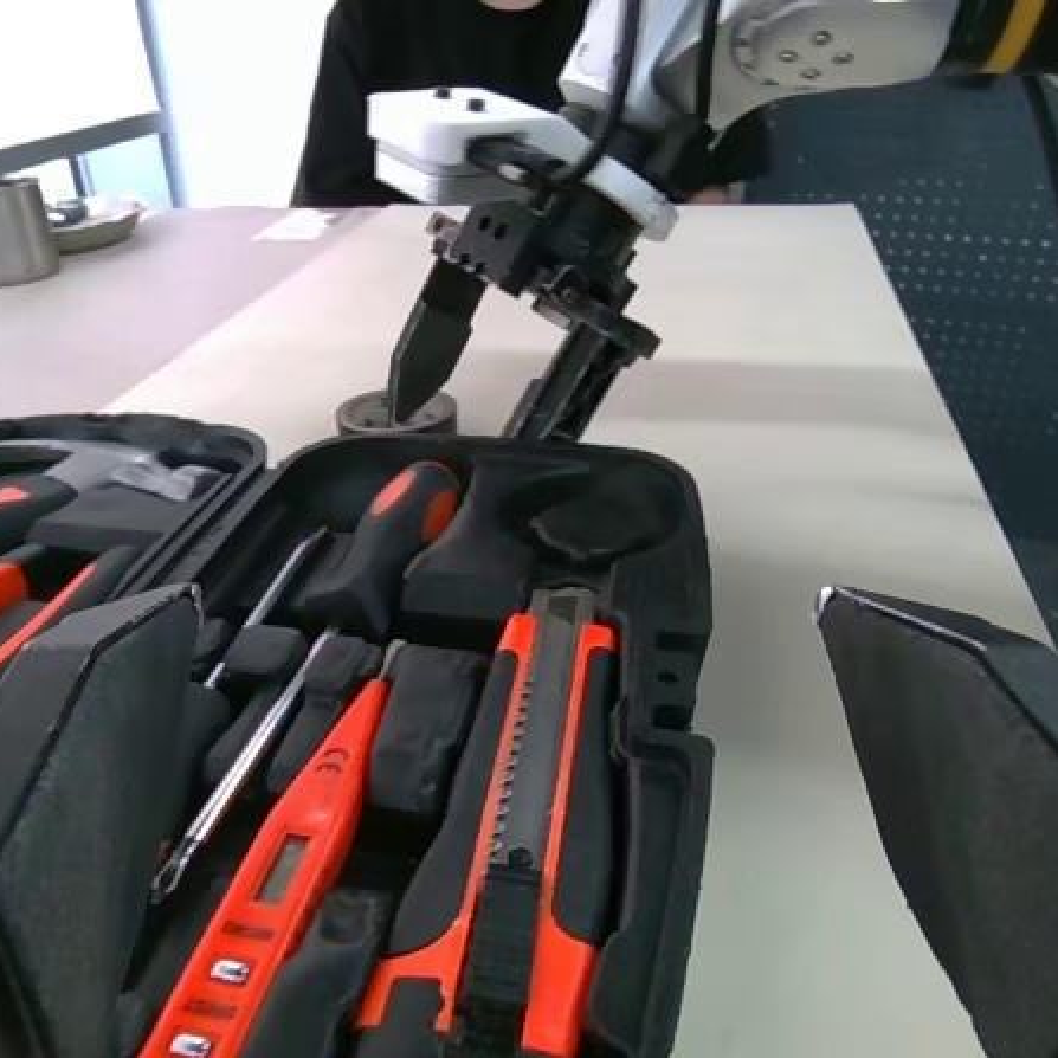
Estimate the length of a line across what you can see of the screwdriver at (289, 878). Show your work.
Actual size: about 1.8 cm
Endpoints: (244, 855), (324, 896)
Size in pixels = sqrt((324 - 244)^2 + (896 - 855)^2) = 90 px
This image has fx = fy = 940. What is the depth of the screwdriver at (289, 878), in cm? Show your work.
Distance from the camera = focal length * actual size / size in pixels = 940 * 1.8 / 90 = 18.8 cm
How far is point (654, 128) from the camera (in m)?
0.28
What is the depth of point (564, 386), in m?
0.32
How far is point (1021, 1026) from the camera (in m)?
0.07
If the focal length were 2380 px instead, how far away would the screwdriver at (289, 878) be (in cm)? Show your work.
Distance from the camera = focal length * actual size / size in pixels = 2380 * 1.8 / 90 = 47.6 cm
